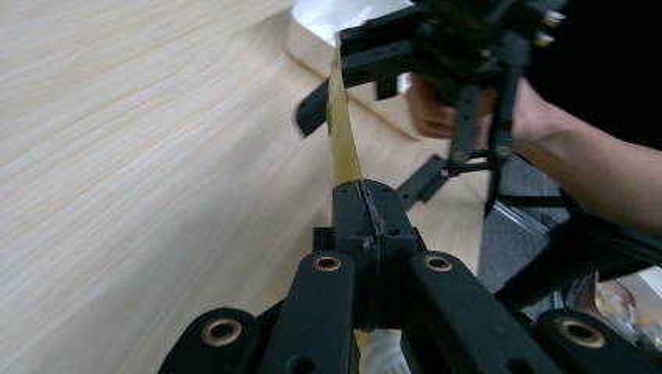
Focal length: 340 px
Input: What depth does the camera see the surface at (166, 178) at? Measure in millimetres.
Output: 268 mm
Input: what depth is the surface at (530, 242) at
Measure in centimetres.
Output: 153.5 cm
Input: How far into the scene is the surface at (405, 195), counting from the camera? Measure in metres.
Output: 0.177 m
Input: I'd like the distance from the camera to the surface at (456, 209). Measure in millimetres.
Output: 391 mm
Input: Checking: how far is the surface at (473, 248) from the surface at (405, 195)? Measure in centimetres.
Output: 22.9 cm
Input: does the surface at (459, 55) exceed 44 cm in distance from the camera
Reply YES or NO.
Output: NO
